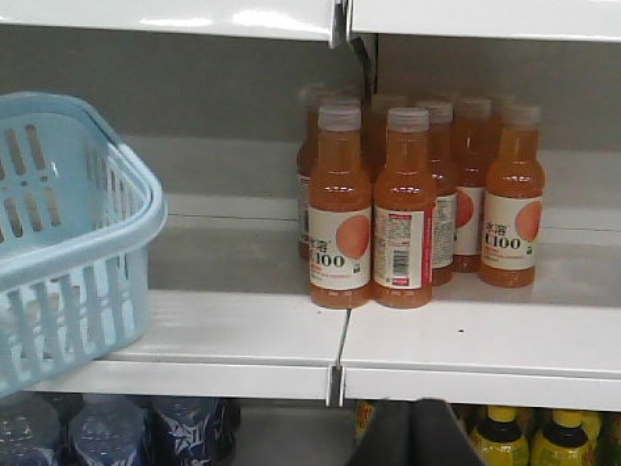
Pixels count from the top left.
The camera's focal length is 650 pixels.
Could you work out how far sideways the hand has to go to line up with the light blue basket at pixel x=134, y=239? Answer in a sentence. Taken left-right from the claw, the light blue basket at pixel x=134, y=239 is located 206 mm to the left.
From the tips of the fingers, how far forward along the approach axis is the light blue basket at pixel x=134, y=239? Answer in a sentence. Counting only the direction the gripper points, the light blue basket at pixel x=134, y=239 is ahead of the jaw tips by 386 mm.
